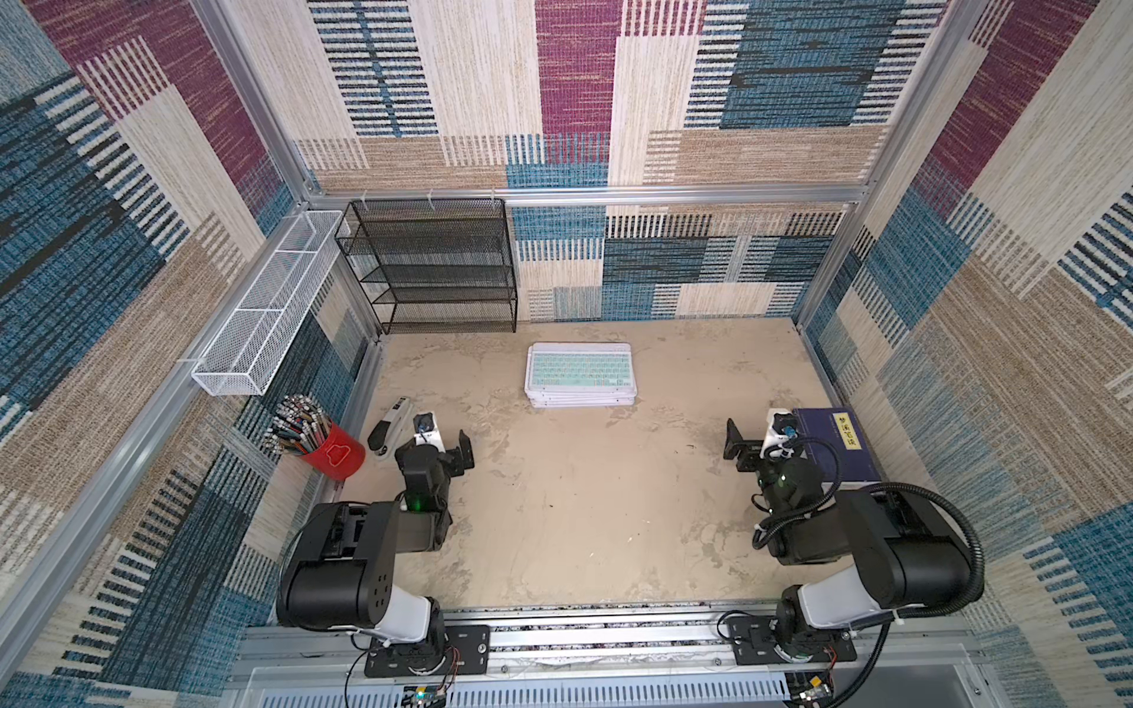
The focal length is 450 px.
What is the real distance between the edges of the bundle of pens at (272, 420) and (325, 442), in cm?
10.0
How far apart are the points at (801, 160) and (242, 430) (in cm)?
118.6
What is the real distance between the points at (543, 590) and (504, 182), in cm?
81.6
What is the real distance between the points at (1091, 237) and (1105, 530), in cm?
36.9
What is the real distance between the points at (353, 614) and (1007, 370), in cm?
93.8
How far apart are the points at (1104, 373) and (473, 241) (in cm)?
107.9
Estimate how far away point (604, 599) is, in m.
0.804
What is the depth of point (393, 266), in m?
1.108
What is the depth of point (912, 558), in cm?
45.6
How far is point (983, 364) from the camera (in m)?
0.717
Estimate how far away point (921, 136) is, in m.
0.842
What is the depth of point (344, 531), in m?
0.517
